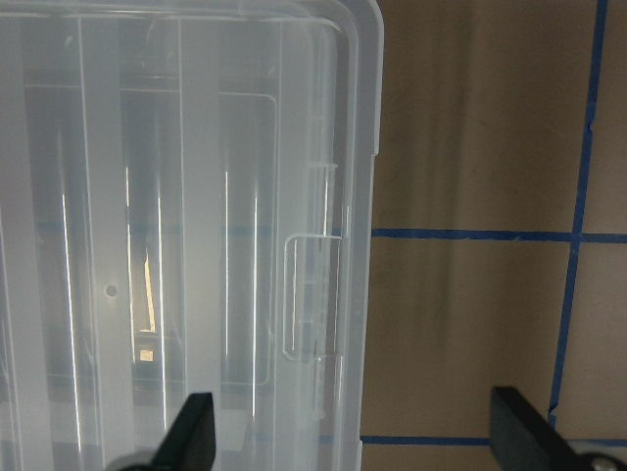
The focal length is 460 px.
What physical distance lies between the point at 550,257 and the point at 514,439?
40.9 centimetres

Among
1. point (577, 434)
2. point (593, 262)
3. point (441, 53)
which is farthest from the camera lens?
point (577, 434)

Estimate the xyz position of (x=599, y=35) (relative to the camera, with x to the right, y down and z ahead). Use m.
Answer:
(0.279, -0.196, 0.445)

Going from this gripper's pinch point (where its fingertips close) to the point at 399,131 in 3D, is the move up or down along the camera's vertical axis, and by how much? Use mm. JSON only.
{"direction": "up", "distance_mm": 163}

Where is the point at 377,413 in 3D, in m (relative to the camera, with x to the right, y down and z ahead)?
(0.071, 0.202, 0.518)

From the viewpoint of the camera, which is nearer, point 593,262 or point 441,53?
point 441,53

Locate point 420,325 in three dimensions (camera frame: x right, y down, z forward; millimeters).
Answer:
(115, 98, 500)

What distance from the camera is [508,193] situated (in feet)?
1.554

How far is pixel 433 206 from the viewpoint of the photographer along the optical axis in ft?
1.563

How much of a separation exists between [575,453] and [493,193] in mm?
396

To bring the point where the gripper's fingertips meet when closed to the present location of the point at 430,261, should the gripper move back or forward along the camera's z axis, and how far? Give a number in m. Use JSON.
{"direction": "forward", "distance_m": 0.327}

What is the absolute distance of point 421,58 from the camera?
45.0 centimetres

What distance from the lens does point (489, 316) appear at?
0.498 metres

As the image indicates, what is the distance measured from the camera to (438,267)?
488 millimetres

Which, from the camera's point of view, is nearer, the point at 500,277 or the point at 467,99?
the point at 467,99

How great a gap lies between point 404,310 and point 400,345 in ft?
0.134

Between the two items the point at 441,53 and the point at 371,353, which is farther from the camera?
the point at 371,353

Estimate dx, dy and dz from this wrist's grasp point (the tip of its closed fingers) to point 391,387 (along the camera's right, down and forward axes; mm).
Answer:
(73, 113, 352)

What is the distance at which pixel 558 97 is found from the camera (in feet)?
1.496

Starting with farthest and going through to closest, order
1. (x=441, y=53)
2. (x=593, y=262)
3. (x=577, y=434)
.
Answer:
1. (x=577, y=434)
2. (x=593, y=262)
3. (x=441, y=53)

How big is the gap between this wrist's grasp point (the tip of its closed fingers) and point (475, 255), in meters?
0.364

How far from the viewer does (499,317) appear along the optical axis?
0.498 m

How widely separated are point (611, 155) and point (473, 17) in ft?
0.657

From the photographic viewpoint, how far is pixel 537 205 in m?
0.476

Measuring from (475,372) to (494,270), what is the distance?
0.118 m

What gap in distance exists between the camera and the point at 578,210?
476 mm

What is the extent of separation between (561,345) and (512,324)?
62 mm
